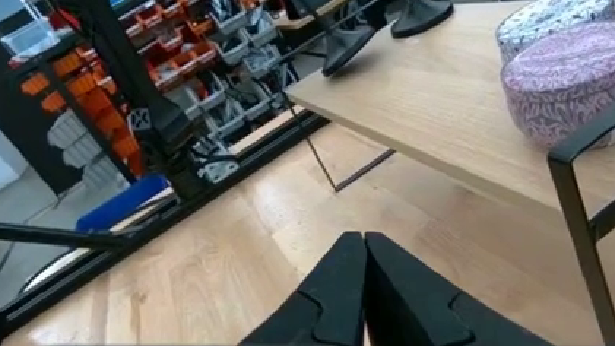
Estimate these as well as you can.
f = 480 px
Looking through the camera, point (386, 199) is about 540 mm away.
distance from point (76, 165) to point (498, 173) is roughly 2995 mm
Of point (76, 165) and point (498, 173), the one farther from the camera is point (76, 165).
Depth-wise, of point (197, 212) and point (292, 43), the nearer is point (197, 212).
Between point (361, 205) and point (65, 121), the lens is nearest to point (361, 205).
